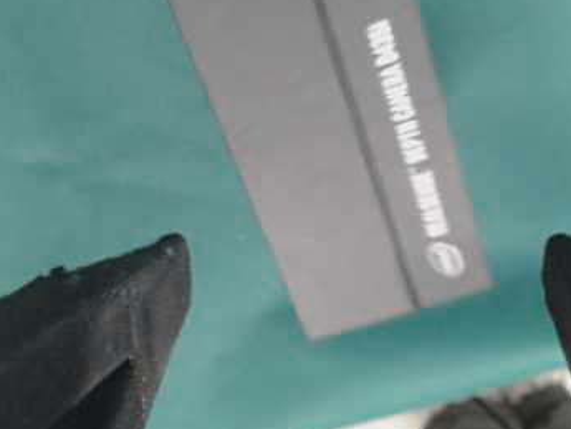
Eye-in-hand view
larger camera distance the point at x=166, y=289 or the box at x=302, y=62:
box at x=302, y=62
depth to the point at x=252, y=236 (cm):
35.8
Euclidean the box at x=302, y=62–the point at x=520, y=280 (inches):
6.8
